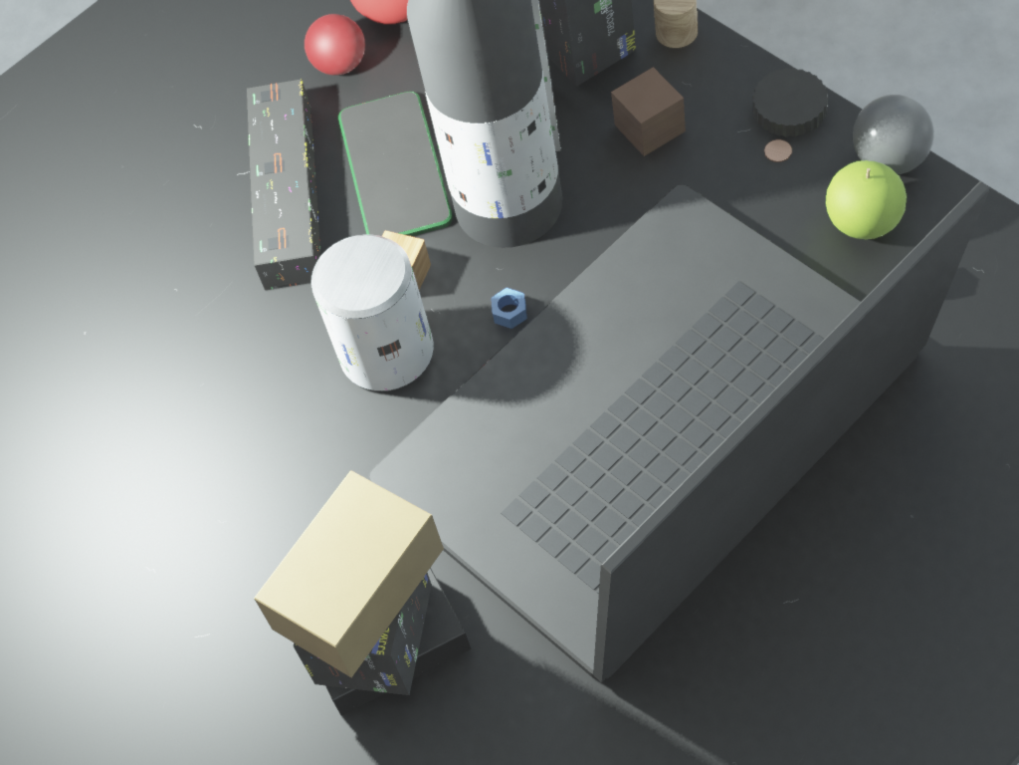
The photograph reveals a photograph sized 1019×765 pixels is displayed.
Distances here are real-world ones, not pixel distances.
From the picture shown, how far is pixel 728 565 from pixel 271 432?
14.36 inches

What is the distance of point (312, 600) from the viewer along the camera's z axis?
111.8cm

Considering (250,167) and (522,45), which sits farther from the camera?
(250,167)

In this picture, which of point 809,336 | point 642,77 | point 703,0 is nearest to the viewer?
point 809,336

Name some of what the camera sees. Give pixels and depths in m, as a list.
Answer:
- block [648, 111]: 1.427 m
- nut [509, 300]: 1.392 m

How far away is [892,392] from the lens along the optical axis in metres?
1.31

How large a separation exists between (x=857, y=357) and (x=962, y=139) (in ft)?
4.23

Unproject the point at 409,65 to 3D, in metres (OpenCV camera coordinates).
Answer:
(-0.087, -0.274, 1.540)

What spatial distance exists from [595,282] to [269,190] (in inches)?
10.95

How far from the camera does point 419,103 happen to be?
59.28 inches

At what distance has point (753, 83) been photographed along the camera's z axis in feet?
4.87

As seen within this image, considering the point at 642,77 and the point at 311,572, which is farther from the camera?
the point at 642,77

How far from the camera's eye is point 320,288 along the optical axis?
4.236 feet

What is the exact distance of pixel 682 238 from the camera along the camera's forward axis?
1395 mm

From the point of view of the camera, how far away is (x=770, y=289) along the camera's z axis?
1.36 m

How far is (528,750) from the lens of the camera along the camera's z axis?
1205 mm

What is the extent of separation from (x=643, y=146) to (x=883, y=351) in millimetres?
327

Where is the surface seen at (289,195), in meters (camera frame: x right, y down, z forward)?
(-0.178, -0.150, 1.434)
